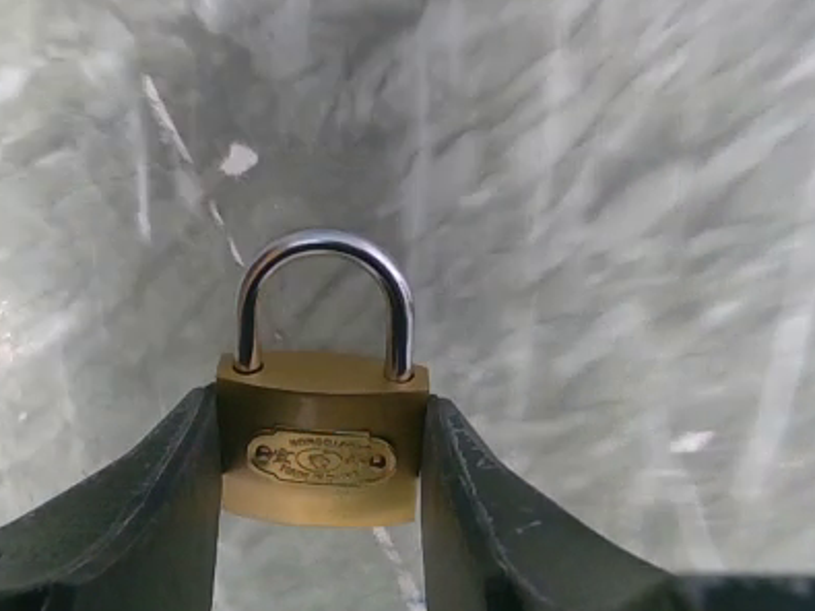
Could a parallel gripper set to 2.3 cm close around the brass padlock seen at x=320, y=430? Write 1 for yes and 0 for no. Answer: 0
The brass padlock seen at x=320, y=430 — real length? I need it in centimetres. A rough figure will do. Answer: 5 cm
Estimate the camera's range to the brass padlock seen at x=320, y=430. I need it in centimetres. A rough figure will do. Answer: 14 cm
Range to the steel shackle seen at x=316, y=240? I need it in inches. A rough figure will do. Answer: 5 in
